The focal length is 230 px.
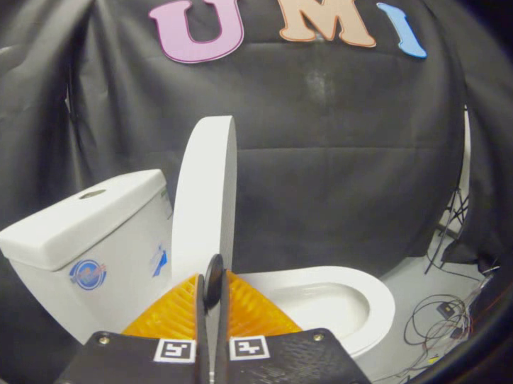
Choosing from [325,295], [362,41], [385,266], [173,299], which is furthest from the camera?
[385,266]

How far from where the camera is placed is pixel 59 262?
147 millimetres

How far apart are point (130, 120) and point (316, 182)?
62.6 cm

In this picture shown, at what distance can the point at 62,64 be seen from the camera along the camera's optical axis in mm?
381

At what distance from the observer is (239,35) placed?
55.7 cm

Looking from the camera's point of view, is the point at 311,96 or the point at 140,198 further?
the point at 311,96

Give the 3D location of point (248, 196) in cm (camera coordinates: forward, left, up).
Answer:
(72.0, 2.5, -1.5)

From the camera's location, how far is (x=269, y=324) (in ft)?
0.28

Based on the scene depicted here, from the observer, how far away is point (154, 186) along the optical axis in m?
0.38

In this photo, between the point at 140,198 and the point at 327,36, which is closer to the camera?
the point at 140,198

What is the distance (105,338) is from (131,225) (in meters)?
0.26

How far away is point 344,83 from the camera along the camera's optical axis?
24.25 inches

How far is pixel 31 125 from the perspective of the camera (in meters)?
0.34

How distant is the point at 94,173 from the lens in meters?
0.54

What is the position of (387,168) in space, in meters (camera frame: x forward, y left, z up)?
(0.683, -0.442, 0.087)

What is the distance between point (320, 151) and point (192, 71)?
1.578 ft

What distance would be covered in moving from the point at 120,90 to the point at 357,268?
3.658 ft
